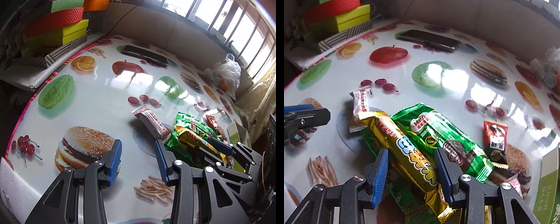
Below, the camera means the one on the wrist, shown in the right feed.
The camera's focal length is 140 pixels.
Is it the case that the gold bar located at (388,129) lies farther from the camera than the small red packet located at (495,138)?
No.
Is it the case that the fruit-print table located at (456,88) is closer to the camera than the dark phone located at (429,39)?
Yes.
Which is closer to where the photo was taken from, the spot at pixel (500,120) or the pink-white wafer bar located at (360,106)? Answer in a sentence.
For the spot at pixel (500,120) versus the pink-white wafer bar located at (360,106), closer to the camera is the pink-white wafer bar located at (360,106).
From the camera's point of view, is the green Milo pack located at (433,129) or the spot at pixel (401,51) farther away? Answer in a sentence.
Of the two, the spot at pixel (401,51) and the green Milo pack located at (433,129), the farther is the spot at pixel (401,51).
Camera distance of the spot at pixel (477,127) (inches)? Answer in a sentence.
The depth of the spot at pixel (477,127) is 7 in.
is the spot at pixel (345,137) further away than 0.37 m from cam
No.
